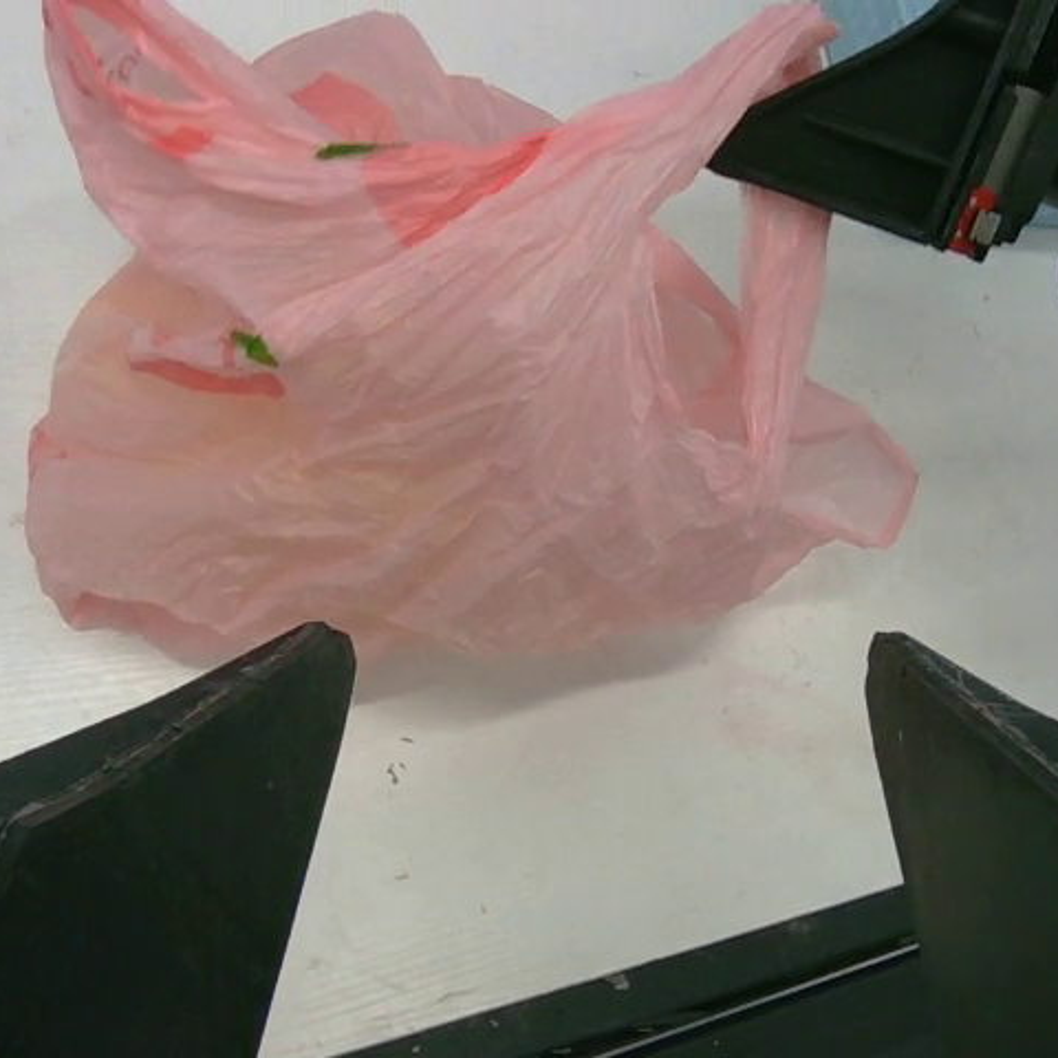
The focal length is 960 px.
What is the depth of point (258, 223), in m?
0.262
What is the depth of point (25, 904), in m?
0.072
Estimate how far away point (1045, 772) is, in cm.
8.8
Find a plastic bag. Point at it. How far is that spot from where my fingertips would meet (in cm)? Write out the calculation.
Where the fingertips would meet: at (603, 649), depth ≈ 14.9 cm
Plastic bag: at (430, 424), depth ≈ 30.4 cm
Forward = object depth - fingertip depth = 30.4 - 14.9 = 15.5 cm
Right of the fingertips ≈ -6.0 cm
Down from the fingertips ≈ -5.4 cm
Distance = √(forward² + right² + down²) = √(15.5² + (-6.0)² + (-5.4)²) = 17.5 cm
